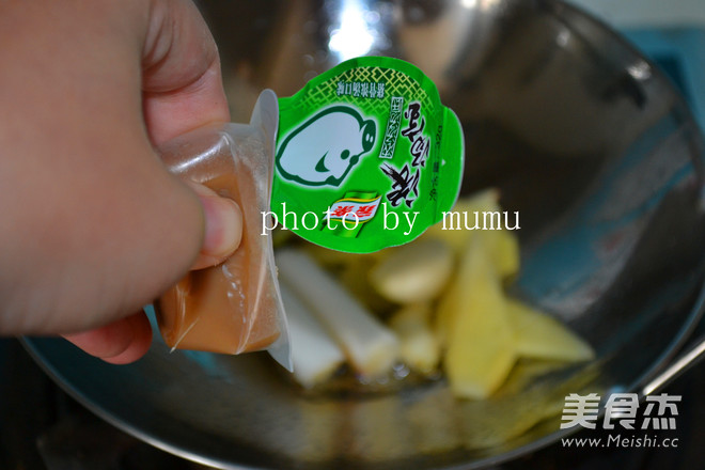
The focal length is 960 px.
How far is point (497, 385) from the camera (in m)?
0.279
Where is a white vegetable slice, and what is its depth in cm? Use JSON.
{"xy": [340, 314], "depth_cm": 29.7}
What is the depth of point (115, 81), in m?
0.179
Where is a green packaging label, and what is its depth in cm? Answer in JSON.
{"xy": [365, 157], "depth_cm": 24.8}
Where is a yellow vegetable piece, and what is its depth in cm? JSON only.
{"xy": [478, 328], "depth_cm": 28.8}
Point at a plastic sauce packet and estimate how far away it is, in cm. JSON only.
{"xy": [313, 188], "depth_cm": 24.4}
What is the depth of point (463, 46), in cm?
33.6
